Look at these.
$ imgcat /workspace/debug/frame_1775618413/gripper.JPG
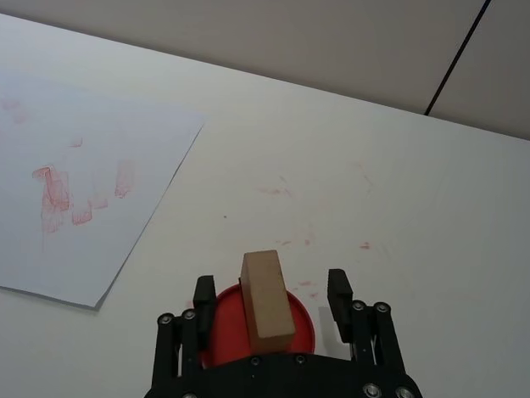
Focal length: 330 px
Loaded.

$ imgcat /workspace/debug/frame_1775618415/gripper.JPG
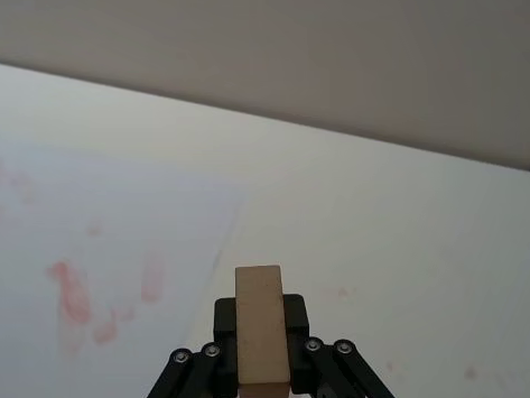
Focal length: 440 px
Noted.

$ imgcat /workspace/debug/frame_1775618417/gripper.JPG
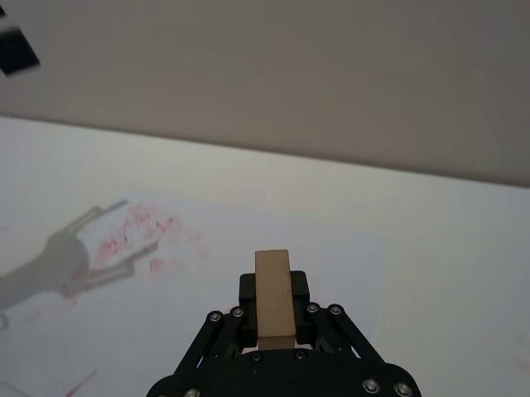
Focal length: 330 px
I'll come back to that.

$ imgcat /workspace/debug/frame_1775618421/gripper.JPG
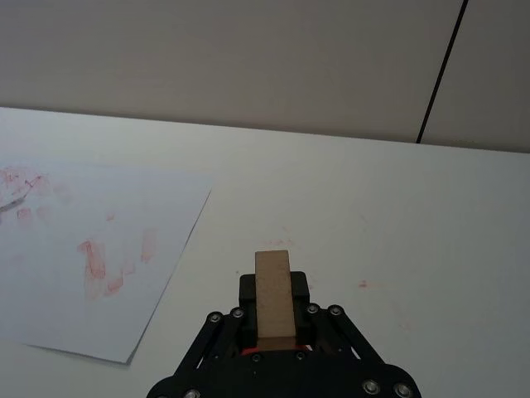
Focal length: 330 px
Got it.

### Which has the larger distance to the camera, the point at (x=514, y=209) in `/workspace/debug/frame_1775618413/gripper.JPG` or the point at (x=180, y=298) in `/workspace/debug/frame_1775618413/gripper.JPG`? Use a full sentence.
Of the point at (x=514, y=209) in `/workspace/debug/frame_1775618413/gripper.JPG` and the point at (x=180, y=298) in `/workspace/debug/frame_1775618413/gripper.JPG`, the more distant from the viewpoint is the point at (x=514, y=209) in `/workspace/debug/frame_1775618413/gripper.JPG`.

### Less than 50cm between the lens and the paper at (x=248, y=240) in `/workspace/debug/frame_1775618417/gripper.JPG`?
yes

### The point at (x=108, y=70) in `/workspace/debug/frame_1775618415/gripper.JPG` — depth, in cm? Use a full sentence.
The camera is separated from the point at (x=108, y=70) in `/workspace/debug/frame_1775618415/gripper.JPG` by 42.9cm.

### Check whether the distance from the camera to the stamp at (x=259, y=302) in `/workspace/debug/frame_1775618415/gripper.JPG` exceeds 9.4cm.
yes

